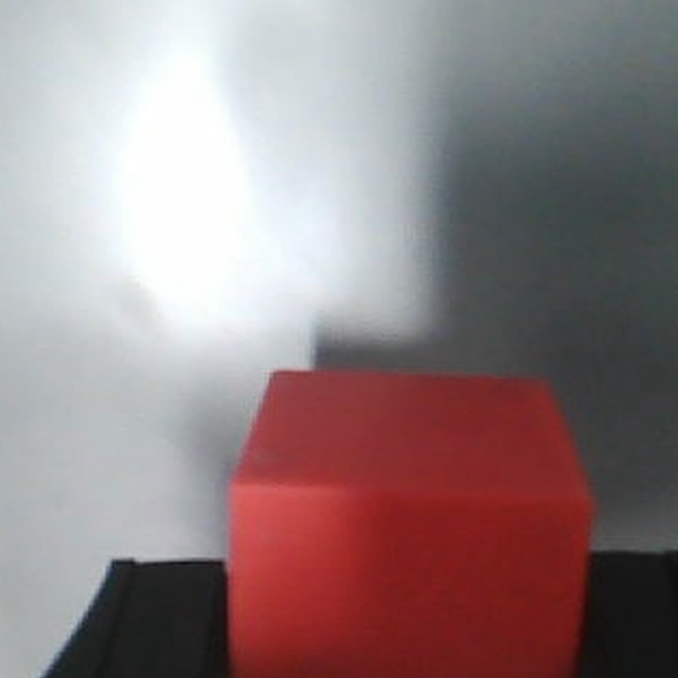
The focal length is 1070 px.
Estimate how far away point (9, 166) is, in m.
0.149
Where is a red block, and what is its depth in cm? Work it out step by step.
Position in the image: (410, 509)
Edges: (228, 575), (583, 587)
Apparent size = √((583 - 228)² + (587 - 575)²) = 355 px
Actual size ≈ 3.3 cm
Distance from the camera = focal length · actual size / apparent size = 1070 · 3.3 / 355 = 9.9 cm
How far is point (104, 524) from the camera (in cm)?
16.3
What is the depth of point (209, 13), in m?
0.142
